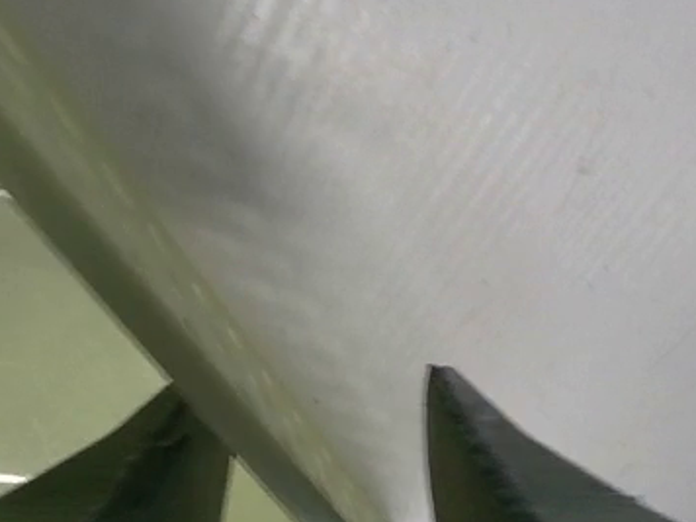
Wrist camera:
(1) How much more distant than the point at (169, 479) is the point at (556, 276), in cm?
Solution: 12.3
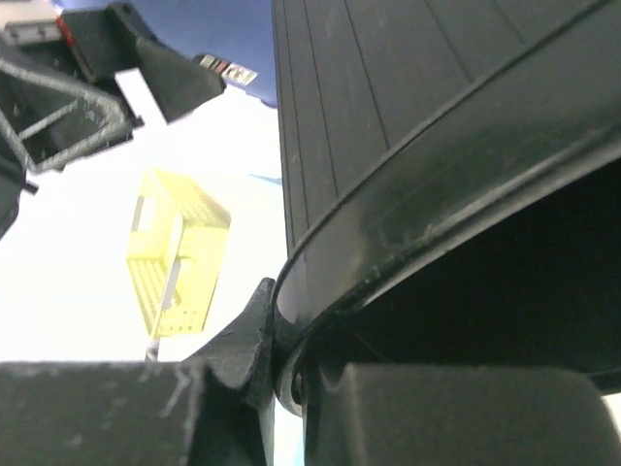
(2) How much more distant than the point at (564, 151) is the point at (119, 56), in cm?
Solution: 27.2
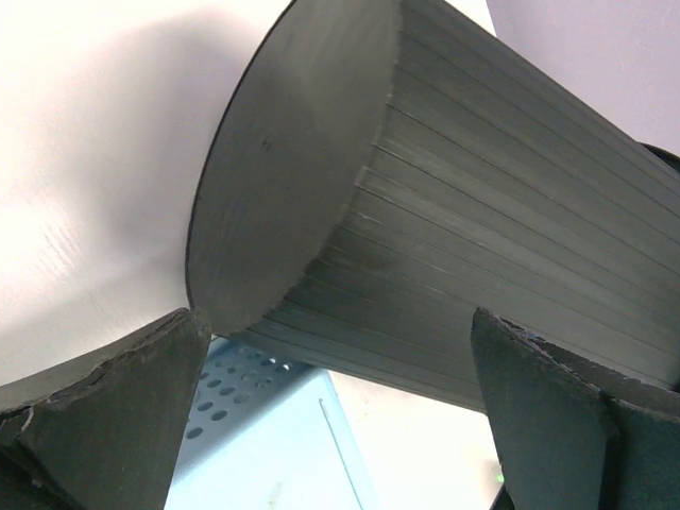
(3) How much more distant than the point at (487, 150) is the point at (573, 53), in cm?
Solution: 38.3
